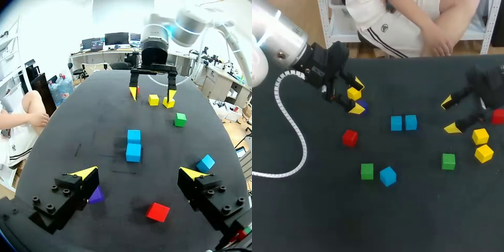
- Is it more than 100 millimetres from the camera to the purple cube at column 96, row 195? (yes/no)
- Yes
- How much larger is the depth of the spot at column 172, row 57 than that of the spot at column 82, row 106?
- 1837 millimetres, approximately.
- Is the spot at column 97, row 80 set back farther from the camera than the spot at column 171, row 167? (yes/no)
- Yes
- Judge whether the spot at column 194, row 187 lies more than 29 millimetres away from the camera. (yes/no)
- Yes
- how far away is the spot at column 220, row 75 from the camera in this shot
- About 1161 millimetres from the camera.
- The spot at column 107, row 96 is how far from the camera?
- 446 millimetres or so.
